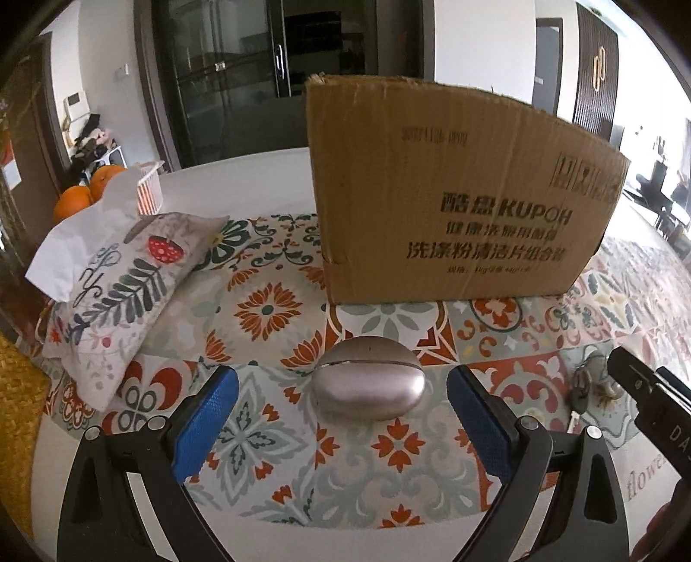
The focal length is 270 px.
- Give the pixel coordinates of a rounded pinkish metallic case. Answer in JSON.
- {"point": [371, 379]}
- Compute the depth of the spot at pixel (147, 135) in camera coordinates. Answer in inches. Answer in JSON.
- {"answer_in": 41.7}
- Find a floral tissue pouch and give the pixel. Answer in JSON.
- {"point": [125, 276]}
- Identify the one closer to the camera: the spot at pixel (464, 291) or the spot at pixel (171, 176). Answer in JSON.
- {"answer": "spot at pixel (464, 291)"}
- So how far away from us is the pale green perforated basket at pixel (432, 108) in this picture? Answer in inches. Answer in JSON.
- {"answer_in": null}
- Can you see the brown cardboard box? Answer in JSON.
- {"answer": true}
